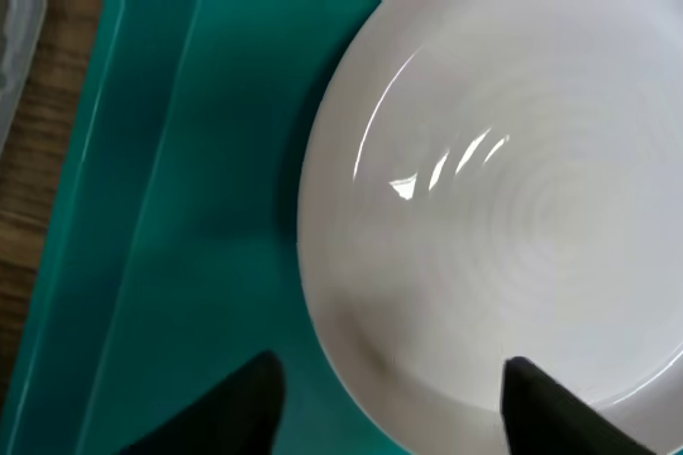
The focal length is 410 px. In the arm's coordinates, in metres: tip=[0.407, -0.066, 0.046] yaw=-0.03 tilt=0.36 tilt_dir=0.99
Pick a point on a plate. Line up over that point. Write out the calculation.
Plate: at (544, 190)
Going straight down, the gripper lands at: (368, 316)
Offset right in the picture ~ 0.061 m
Offset up in the picture ~ 0.040 m
Picture right, in the arm's axes = (cos(yaw), sin(yaw)) = (cos(-0.03), sin(-0.03)) = (1.000, -0.030)
Picture up, in the arm's axes = (-sin(yaw), cos(yaw)) = (0.030, 1.000)
Move = offset right * picture right + offset up * picture up = 0.061 * (1.000, -0.030) + 0.040 * (0.030, 1.000) = (0.062, 0.038) m
Goal = tip + move = (0.407, -0.066) + (0.062, 0.038) = (0.469, -0.028) m
Distance to move = sqrt(0.062**2 + 0.038**2) = 0.073 m
Lined up before moving (within 0.02 m)? 0.073 >= 0.02, so no
